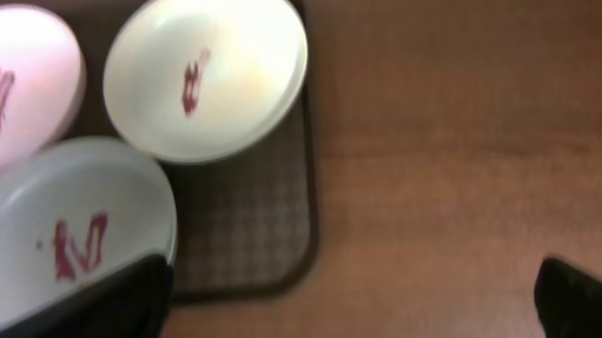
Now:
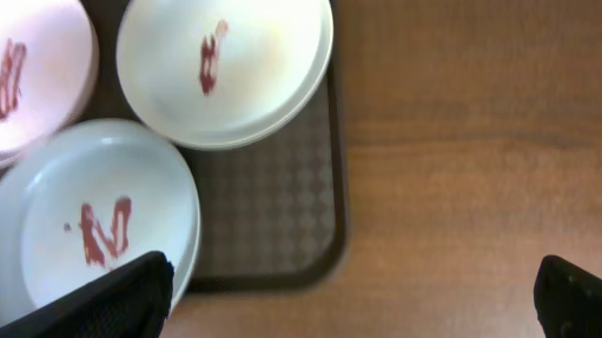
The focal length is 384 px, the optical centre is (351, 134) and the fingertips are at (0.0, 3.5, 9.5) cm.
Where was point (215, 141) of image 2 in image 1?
[195, 157]
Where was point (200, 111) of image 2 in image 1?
[182, 129]
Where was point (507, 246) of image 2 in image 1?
[475, 249]
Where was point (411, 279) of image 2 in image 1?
[384, 284]
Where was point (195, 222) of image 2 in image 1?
[171, 236]
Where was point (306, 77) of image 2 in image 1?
[282, 97]
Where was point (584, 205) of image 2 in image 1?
[544, 208]
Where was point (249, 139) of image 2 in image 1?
[226, 153]
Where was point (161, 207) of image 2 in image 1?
[139, 223]
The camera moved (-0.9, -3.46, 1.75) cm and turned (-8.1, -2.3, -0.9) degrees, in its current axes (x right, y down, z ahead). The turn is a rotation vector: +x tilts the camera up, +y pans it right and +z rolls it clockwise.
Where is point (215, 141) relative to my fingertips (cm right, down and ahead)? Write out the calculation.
In image 1: (195, 157)
Lens distortion: small
Corrected for the turn = (195, 157) rotated by (8.1, 2.3, 0.9) degrees = (213, 100)
Shift in y = 100 - 141 = -41 px
Pixels from centre = 100 - 134 = -34 px
Depth = (focal length × move down - pixels from centre × move ahead) / shift = (384 × (-3.46) - (-34) × 1.75) / (-41) = (-1328.64 - (-59.5)) / (-41) = -1269.14 / (-41) = 31.0 cm
Right of the camera = (x - centre x) × depth / focal length = (215 - 351) × 31.0 / 384 = -11.0 cm
Down from the camera = (y - centre y) × depth / focal length = (141 - 134) × 31.0 / 384 = 0.6 cm
From the fingertips = (right, down, depth) - fingertips = (-11.0, 0.6, 31.0) - (0.0, 3.5, 9.5) = (-11.0, -2.9, 21.5) cm
Between the fingers? no
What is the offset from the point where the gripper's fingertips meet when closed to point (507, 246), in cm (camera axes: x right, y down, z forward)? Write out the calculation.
In image 1: (475, 249)
Lens distortion: small
Corrected for the turn = (475, 249) rotated by (8.1, 2.3, 0.9) degrees = (487, 195)
Shift in y = 195 - 246 = -51 px
Pixels from centre = 195 - 134 = 61 px
Depth = (focal length × move down - pixels from centre × move ahead) / shift = (384 × (-3.46) - 61 × 1.75) / (-51) = (-1328.64 - 106.75) / (-51) = -1435.39 / (-51) = 28.1 cm
Right of the camera ≈ 11.6 cm
Down from the camera ≈ 8.4 cm
From the fingertips = (right, down, depth) - fingertips = (11.6, 8.4, 28.1) - (0.0, 3.5, 9.5) = (11.6, 4.9, 18.6) cm
Between the fingers? no
